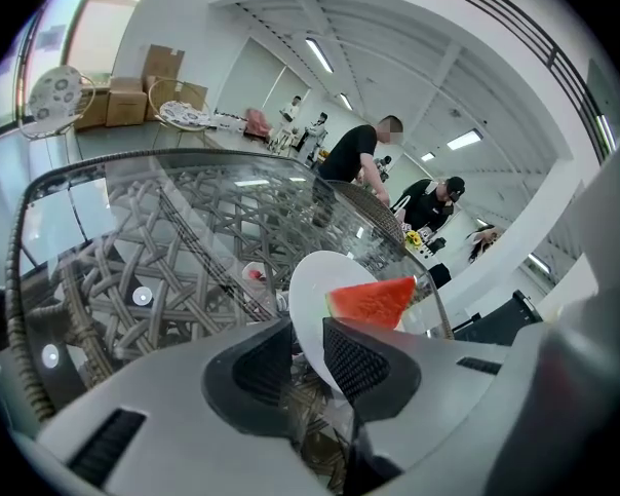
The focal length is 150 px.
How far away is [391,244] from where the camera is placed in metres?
0.424

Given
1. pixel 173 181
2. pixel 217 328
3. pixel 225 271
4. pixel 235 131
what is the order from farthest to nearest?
1. pixel 235 131
2. pixel 173 181
3. pixel 225 271
4. pixel 217 328

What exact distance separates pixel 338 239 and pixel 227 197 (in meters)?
0.193

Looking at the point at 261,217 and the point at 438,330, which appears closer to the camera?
the point at 261,217

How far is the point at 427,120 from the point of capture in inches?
89.06

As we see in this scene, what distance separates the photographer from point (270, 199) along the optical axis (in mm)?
245

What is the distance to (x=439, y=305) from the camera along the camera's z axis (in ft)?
1.053

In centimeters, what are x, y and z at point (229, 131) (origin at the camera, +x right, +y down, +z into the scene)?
(-214.4, -308.7, 324.6)

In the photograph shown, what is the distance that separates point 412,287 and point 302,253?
0.131 metres

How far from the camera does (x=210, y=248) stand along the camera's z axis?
130 mm

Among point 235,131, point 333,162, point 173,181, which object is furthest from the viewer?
point 235,131

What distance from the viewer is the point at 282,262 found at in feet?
0.559

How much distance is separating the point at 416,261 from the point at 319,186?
0.390 meters

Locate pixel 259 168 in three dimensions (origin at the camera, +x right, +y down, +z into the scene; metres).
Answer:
(-0.108, -0.168, 0.298)

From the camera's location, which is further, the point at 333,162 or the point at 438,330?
the point at 333,162

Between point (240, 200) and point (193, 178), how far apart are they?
77mm

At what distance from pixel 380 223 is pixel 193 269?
793 millimetres

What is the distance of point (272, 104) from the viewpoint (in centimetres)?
372.2

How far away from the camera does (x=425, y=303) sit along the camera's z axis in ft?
0.970

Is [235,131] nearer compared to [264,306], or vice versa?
[264,306]

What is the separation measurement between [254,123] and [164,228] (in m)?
5.039

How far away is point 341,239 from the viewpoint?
0.282 m

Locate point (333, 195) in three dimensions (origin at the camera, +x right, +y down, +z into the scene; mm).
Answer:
(65, -148, 421)
